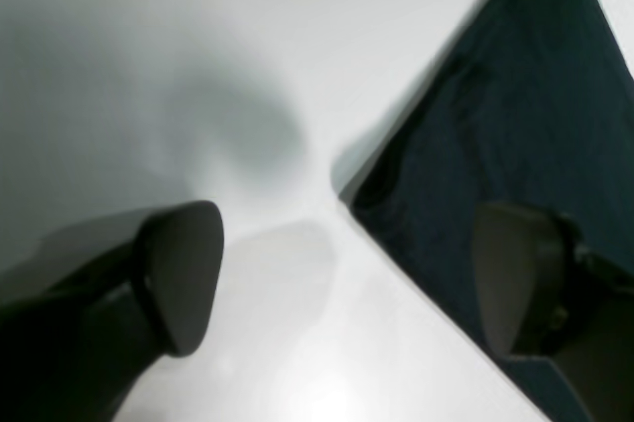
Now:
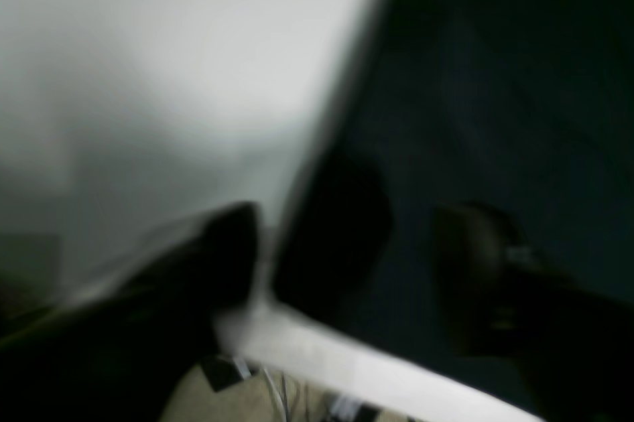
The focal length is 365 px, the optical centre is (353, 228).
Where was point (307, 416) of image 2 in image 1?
out of view
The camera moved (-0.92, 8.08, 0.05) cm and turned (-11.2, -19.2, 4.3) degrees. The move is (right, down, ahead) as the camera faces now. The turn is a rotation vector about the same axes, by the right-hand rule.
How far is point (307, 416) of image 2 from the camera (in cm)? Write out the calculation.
Match in image 1: out of view, so can't triangulate
Depth ≈ 80.5 cm
